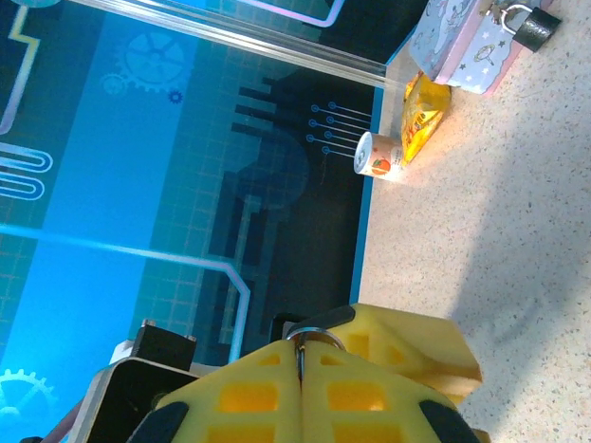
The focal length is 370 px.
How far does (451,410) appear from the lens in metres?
0.060

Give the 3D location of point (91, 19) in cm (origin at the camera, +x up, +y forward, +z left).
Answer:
(42.3, 77.5, 42.7)

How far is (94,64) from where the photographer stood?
29.79 inches

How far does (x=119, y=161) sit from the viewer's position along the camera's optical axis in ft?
2.393

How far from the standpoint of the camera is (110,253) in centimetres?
69.4

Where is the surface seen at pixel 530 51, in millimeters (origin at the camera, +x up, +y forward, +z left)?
(179, 387, -248)

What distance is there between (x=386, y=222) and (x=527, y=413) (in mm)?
383

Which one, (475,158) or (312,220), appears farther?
(312,220)

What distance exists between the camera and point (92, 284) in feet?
2.221

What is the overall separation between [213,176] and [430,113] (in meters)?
0.441

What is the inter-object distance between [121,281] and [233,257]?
0.211 metres

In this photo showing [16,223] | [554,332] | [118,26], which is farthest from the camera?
[118,26]

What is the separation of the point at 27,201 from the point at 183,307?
0.346 m

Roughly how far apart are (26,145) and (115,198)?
191mm

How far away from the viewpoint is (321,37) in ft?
2.677

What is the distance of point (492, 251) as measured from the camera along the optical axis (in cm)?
38.3

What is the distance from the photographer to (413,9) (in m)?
0.698

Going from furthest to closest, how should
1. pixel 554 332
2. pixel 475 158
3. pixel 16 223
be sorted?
pixel 16 223 → pixel 475 158 → pixel 554 332

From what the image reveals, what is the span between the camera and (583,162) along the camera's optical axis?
0.301 m

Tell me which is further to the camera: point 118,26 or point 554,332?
point 118,26

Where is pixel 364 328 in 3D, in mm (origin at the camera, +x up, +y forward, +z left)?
(-34, 116, -22)

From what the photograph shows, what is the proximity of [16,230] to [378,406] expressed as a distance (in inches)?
31.21

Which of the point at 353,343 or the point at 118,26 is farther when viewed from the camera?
the point at 118,26
